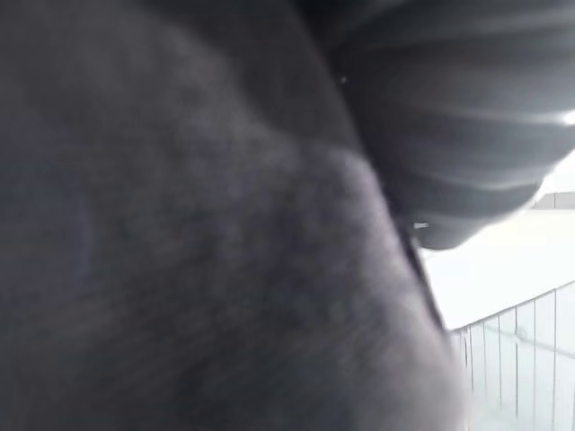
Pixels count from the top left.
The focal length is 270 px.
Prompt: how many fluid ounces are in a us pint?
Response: there are 16 us fluid ounces in a us pint.

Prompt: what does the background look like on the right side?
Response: it's a bright, washed-out white area with thin dark vertical lines near the bottom.

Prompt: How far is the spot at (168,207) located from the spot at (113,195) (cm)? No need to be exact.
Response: Around 1 cm.

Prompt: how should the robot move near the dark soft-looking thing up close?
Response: slowly and gently, backing off first for a clearer view

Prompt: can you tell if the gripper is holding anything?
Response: it's not clear, since dark, blurry shapes fill most of the view and no grip can be made out.

